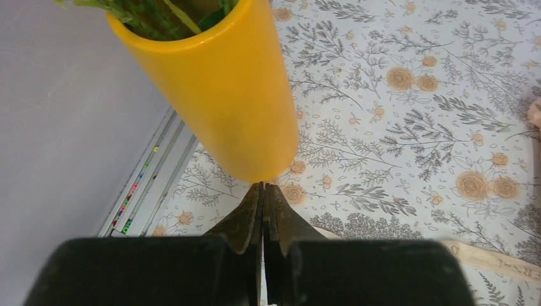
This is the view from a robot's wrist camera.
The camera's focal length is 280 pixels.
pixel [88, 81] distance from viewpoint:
31.9 centimetres
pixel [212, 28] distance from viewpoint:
13.6 centimetres
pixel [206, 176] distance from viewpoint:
39.9 centimetres
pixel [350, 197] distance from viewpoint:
37.2 centimetres
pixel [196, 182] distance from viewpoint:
39.7 centimetres
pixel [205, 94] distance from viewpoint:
17.4 centimetres
